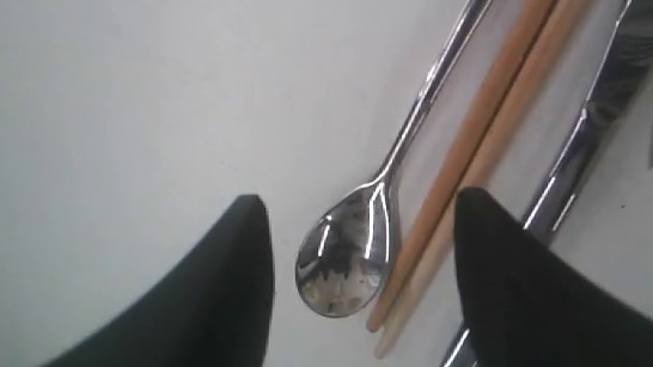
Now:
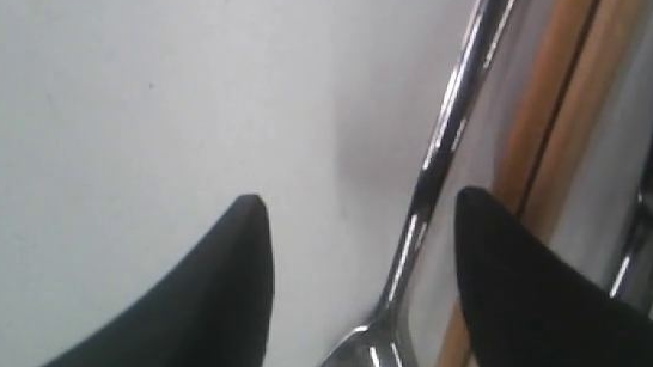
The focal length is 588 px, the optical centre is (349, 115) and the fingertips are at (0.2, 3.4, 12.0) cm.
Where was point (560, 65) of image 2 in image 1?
[545, 2]
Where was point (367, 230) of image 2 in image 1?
[379, 113]
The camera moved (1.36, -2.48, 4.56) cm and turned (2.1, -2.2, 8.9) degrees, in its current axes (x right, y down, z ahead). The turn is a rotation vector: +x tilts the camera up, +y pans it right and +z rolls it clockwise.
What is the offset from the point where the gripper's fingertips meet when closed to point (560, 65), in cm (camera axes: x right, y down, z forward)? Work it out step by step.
In image 1: (545, 2)
Lens distortion: small
With the camera's turn undone = (545, 2) rotated by (-2.1, 2.2, -8.9) degrees = (550, -8)
Shift in y = -8 − 65 = -73 px
Pixels from centre = -8 − 115 = -123 px
Depth = (focal length × move down − pixels from centre × move ahead) ÷ shift = (588 × (-2.48) − (-123) × 4.56) ÷ (-73) = (-1458.24 − (-560.88)) ÷ (-73) = -897.36 ÷ (-73) = 12.3 cm
Right of the camera = (x − centre x) × depth ÷ focal length = (560 − 349) × 12.3 ÷ 588 = 4.4 cm
Down from the camera = (y − centre y) × depth ÷ focal length = (65 − 115) × 12.3 ÷ 588 = -1.0 cm
Offset = (right, down, depth) − fingertips = (4.4, -1.0, 12.3) − (0.2, 3.4, 12.0) = (4.2, -4.4, 0.3) cm
If I closed now, would that point be between the fingertips? no
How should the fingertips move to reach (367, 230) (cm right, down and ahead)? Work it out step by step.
In image 1: (379, 113)
Lens distortion: small
With the camera's turn undone = (379, 113) rotated by (-2.1, 2.2, -8.9) degrees = (403, 128)
Shift in y = 128 − 230 = -102 px
Pixels from centre = 128 − 115 = 13 px
Depth = (focal length × move down − pixels from centre × move ahead) ÷ shift = (588 × (-2.48) − 13 × 4.56) ÷ (-102) = (-1458.24 − 59.28) ÷ (-102) = -1517.52 ÷ (-102) = 14.9 cm
Right of the camera = (x − centre x) × depth ÷ focal length = (367 − 349) × 14.9 ÷ 588 = 0.5 cm
Down from the camera = (y − centre y) × depth ÷ focal length = (230 − 115) × 14.9 ÷ 588 = 2.9 cm
Offset = (right, down, depth) − fingertips = (0.5, 2.9, 14.9) − (0.2, 3.4, 12.0) = (0.3, -0.5, 2.9) cm
If I closed now, would that point be between the fingertips? no
